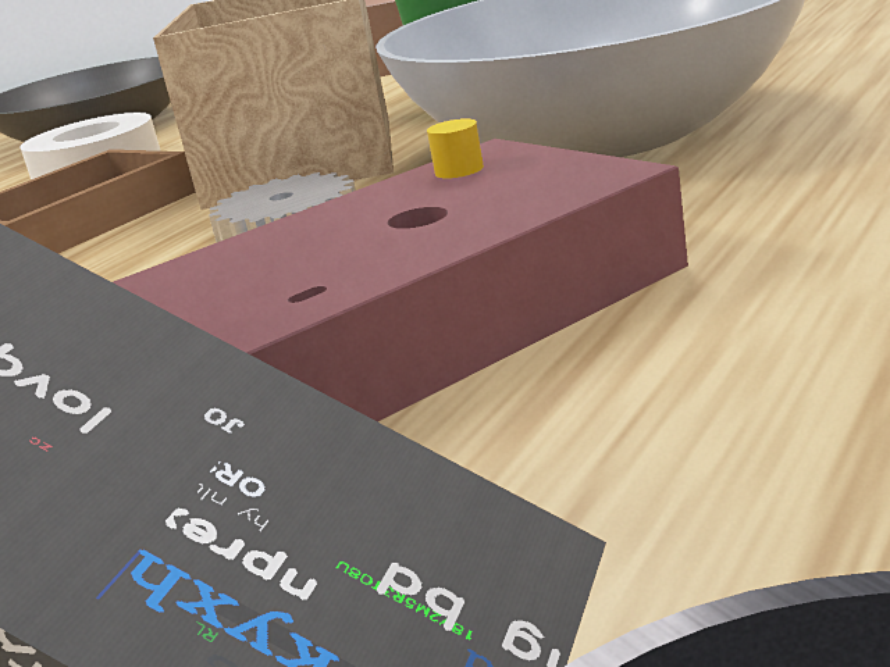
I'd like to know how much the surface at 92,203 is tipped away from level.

90 deg.

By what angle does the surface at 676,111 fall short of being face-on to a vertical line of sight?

46 deg.

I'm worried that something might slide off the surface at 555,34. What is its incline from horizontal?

57 deg.

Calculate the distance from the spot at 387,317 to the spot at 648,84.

0.16 m.

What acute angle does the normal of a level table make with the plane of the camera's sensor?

24 deg.

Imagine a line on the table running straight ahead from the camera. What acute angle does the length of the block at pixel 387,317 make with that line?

58 deg.

